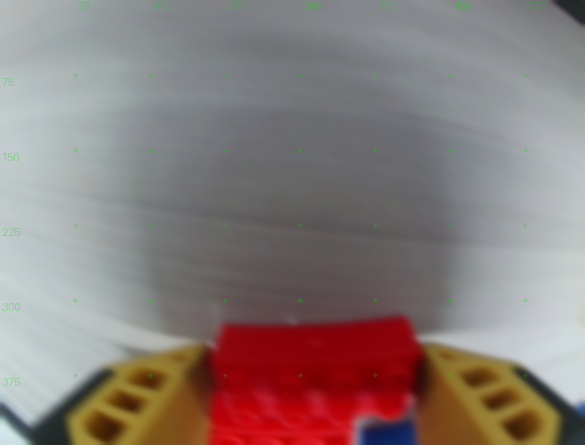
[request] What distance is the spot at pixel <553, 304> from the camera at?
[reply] Approx. 3.8 inches.
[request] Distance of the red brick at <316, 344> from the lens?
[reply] Approx. 3.3 inches.
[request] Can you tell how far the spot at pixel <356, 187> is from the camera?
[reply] Approx. 3.2 inches.
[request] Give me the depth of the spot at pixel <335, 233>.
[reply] Approx. 3.4 inches.
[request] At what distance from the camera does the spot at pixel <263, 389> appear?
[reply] Approx. 3.1 inches.
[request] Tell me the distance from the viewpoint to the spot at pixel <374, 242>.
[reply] Approx. 3.4 inches.
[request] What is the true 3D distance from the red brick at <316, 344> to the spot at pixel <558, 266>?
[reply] Approx. 4.0 inches.
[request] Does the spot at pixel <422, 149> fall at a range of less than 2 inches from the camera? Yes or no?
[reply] No.
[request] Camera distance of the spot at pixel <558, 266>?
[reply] Approx. 3.6 inches.
